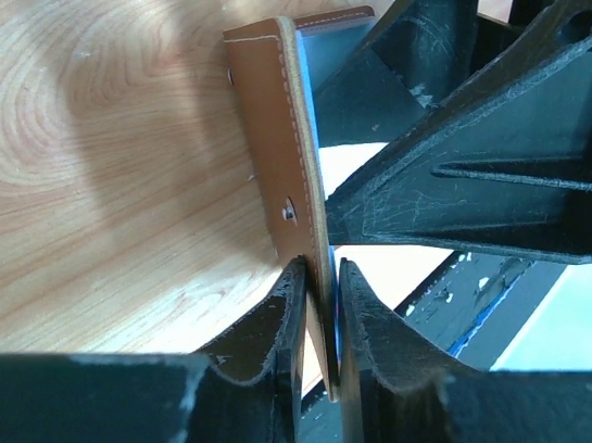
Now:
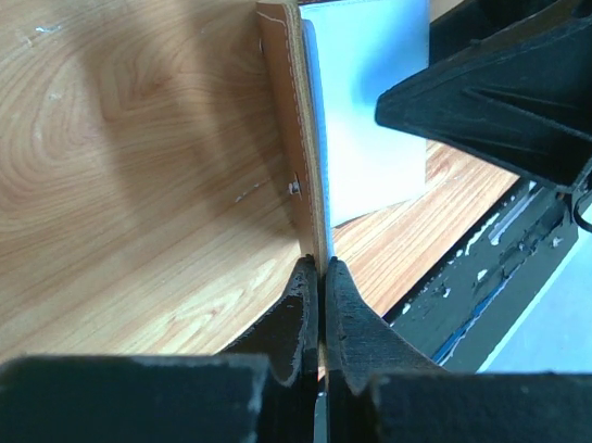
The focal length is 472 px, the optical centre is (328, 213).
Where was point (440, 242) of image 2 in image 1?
hidden
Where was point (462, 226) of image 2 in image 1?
hidden
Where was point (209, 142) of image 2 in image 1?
[225, 117]
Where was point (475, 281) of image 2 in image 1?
[476, 289]
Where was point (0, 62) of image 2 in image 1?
[33, 15]
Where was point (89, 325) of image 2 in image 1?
[99, 292]
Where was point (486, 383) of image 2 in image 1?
on the gripper
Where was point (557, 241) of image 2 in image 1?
hidden
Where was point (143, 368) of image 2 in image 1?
on the gripper
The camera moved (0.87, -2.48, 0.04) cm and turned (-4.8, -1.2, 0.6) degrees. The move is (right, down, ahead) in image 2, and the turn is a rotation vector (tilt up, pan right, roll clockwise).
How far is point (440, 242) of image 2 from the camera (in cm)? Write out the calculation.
Match in image 1: hidden, so can't triangulate
Depth: about 29.9 cm
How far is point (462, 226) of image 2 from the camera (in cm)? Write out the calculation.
Match in image 1: hidden, so can't triangulate
Depth: about 31.2 cm
